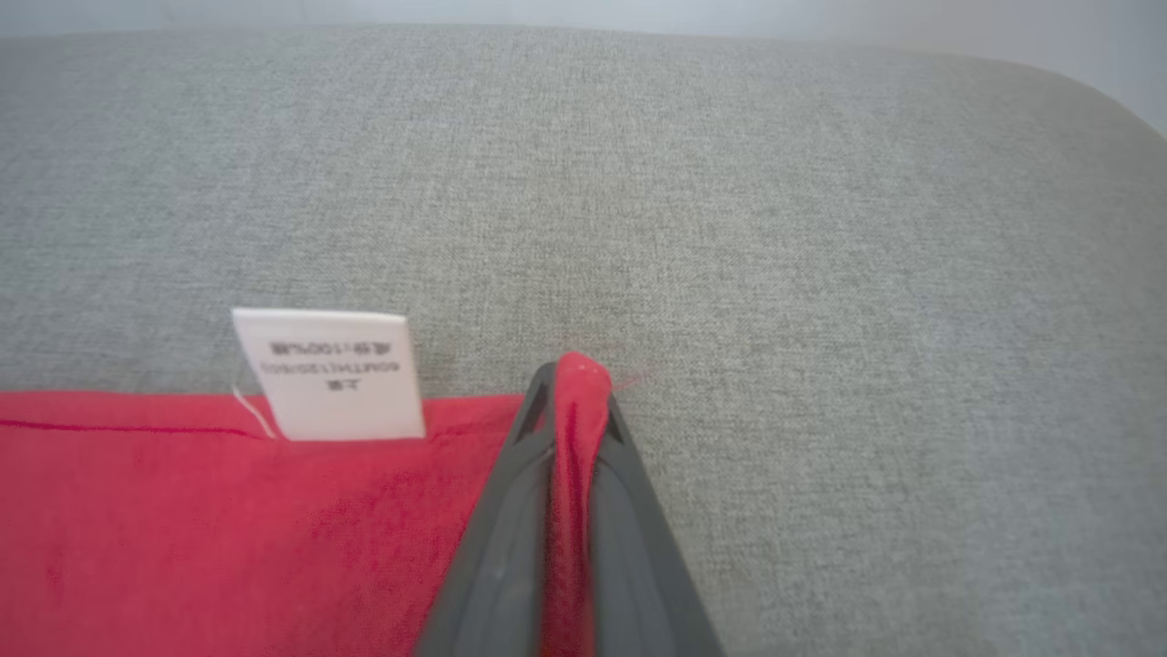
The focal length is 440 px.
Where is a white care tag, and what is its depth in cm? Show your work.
Position in the image: (328, 373)
Opposite edges: (254, 374), (417, 374)
Size in the image = 417 - 254 = 163 px
True size ≈ 2.7 cm
Depth = focal length · true size / size in the image = 440 · 2.7 / 163 = 7.3 cm
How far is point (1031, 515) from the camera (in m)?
0.098
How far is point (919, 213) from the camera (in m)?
0.137
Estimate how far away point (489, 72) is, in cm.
16.1
